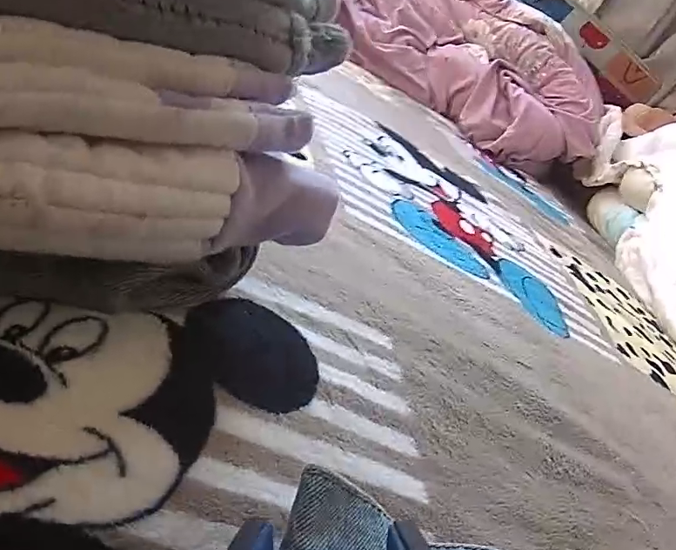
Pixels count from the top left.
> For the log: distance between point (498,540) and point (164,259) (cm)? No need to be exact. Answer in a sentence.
They're about 16 centimeters apart.
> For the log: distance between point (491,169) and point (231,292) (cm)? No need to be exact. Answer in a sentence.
They're about 81 centimeters apart.
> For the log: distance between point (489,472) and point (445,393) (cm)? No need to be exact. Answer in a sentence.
They're about 5 centimeters apart.
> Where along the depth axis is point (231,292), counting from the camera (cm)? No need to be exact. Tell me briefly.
27 centimeters, roughly.
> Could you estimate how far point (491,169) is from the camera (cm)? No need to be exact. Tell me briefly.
Estimated at 101 centimeters.
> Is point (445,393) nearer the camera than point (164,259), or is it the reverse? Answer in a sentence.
Pretty sure it's point (164,259).
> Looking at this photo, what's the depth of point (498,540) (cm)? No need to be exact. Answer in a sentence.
The camera is 23 centimeters from point (498,540).
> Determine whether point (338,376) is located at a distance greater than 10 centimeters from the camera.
yes
